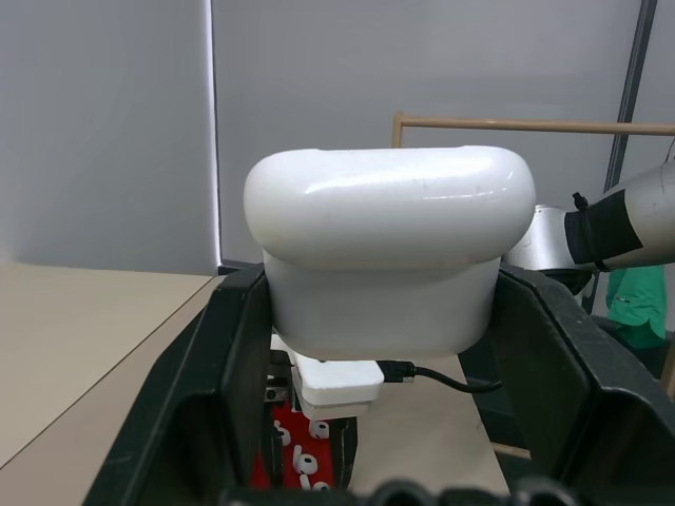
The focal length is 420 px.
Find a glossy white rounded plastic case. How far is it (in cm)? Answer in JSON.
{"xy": [383, 241], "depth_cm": 7.3}
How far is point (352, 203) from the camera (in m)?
0.071
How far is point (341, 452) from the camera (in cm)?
25.7
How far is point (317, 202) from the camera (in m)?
0.071
